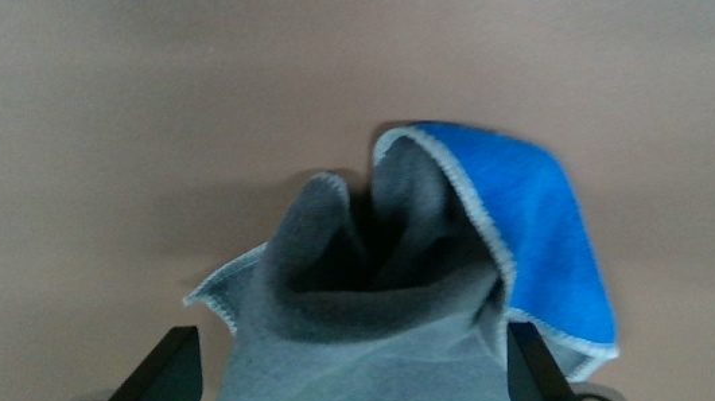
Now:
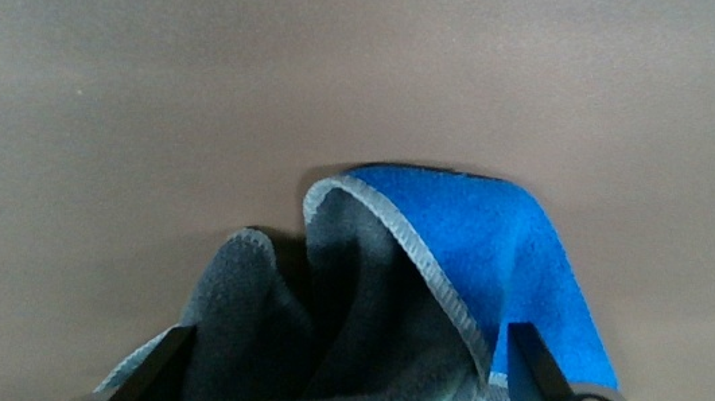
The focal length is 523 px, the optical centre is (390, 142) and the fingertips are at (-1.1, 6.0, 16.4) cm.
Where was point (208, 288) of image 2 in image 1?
[292, 212]
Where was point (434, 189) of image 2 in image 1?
[479, 142]
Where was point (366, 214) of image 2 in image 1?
[424, 158]
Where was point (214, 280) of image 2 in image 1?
[298, 206]
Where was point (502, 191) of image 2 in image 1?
[531, 150]
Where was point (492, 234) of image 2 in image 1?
[521, 180]
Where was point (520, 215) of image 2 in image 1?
[544, 171]
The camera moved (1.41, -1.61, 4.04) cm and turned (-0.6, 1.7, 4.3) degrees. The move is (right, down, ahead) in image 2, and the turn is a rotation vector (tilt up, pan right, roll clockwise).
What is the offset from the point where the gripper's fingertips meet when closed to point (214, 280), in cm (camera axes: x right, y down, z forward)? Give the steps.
Same point in image 1: (298, 206)
Lens distortion: small
Without the rotation = (298, 206) rotated by (0.6, -1.7, -4.3) degrees = (287, 208)
Shift in x = 287 - 214 = 73 px
Pixels from centre = 287 - 390 = -103 px
Depth = (focal length · move right - pixels from centre · move ahead) / shift = (523 · 1.41 - (-103) · 4.04) / 73 = (737.43 - (-416.12)) / 73 = 1153.55 / 73 = 15.8 cm
Right of the camera = (x - centre x) · depth / focal length = (214 - 390) · 15.8 / 523 = -5.3 cm
Down from the camera = (y - centre y) · depth / focal length = (280 - 142) · 15.8 / 523 = 4.2 cm
Offset = (right, down, depth) - fingertips = (-5.3, 4.2, 15.8) - (-1.1, 6.0, 16.4) = (-4.2, -1.8, -0.6) cm
Between the fingers? no
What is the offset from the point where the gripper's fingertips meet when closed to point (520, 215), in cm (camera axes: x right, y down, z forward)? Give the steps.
Same point in image 1: (544, 171)
Lens distortion: small
Without the rotation = (544, 171) rotated by (0.6, -1.7, -4.3) degrees = (529, 154)
Shift in y = 154 - 215 = -61 px
Pixels from centre = 154 - 142 = 12 px
Depth = (focal length · move down - pixels from centre · move ahead) / shift = (523 · (-1.61) - 12 · 4.04) / (-61) = (-842.03 - 48.48) / (-61) = -890.51 / (-61) = 14.6 cm
Right of the camera = (x - centre x) · depth / focal length = (520 - 390) · 14.6 / 523 = 3.6 cm
Down from the camera = (y - centre y) · depth / focal length = (215 - 142) · 14.6 / 523 = 2.0 cm
Offset = (right, down, depth) - fingertips = (3.6, 2.0, 14.6) - (-1.1, 6.0, 16.4) = (4.7, -4.0, -1.8) cm
Between the fingers? no
